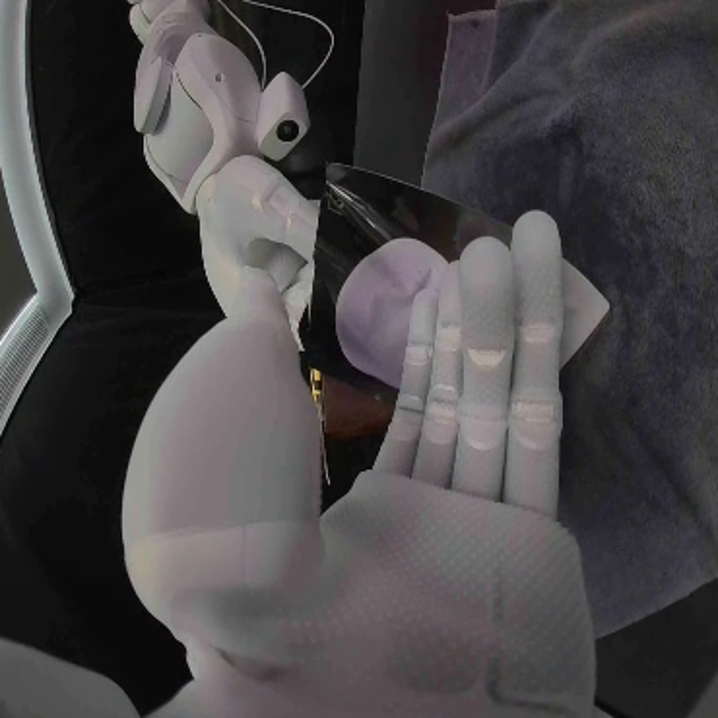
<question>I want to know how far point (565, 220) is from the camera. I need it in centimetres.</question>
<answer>It's about 10.2 cm away.</answer>
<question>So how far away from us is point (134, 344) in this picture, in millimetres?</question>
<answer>Point (134, 344) sits about 990 mm away.</answer>
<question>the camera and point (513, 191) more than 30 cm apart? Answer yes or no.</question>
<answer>no</answer>
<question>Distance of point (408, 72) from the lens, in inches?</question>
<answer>The depth is 9.9 in.</answer>
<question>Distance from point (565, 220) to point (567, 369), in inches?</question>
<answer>That's roughly 2.4 in.</answer>
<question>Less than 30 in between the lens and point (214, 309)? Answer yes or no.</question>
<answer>no</answer>
